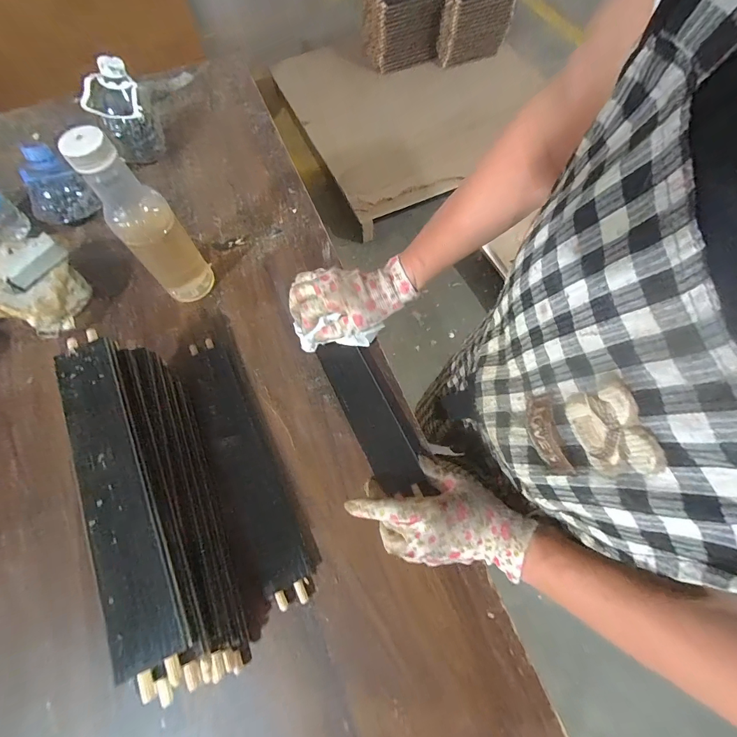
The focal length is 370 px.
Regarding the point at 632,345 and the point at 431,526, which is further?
the point at 431,526

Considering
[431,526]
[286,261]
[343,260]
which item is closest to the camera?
[431,526]

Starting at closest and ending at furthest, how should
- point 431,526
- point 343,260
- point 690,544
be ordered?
point 690,544
point 431,526
point 343,260

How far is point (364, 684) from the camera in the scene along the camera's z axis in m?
0.332

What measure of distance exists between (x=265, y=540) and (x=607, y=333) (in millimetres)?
344

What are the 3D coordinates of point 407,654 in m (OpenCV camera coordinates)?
(0.036, 0.266, 0.340)

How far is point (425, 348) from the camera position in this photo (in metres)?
1.361

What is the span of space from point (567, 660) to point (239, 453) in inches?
46.11

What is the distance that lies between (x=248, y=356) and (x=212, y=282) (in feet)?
0.425

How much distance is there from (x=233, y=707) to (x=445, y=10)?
2125mm

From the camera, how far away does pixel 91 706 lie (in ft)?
1.102

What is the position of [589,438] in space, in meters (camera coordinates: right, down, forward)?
(0.120, 0.038, 0.198)

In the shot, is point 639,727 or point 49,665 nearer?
point 49,665

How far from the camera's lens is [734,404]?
0.144 m

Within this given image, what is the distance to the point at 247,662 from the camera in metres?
0.341

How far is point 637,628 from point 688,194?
295 mm

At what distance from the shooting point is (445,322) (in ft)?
4.448

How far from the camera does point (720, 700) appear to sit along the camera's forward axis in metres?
0.233

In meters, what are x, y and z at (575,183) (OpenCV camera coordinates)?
(0.121, -0.108, 0.214)

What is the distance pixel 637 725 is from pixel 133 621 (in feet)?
4.392

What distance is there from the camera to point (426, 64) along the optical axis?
1.659m

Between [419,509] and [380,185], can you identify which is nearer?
[419,509]

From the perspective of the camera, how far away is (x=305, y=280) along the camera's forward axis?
42.6cm
